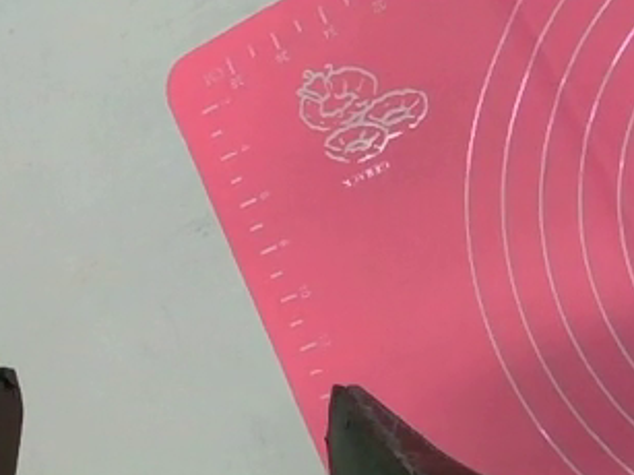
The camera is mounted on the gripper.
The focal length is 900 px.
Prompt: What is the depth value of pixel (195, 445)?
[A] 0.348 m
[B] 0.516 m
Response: [A] 0.348 m

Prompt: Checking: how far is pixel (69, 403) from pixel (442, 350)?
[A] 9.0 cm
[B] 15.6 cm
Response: [B] 15.6 cm

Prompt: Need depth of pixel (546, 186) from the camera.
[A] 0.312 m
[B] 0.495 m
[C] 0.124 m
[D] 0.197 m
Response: [A] 0.312 m

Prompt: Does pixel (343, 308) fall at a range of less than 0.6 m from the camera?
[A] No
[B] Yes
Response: [B] Yes

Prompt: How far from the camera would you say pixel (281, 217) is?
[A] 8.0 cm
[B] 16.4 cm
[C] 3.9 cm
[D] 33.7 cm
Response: [D] 33.7 cm

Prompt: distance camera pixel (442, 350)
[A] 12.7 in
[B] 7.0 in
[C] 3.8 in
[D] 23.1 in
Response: [A] 12.7 in

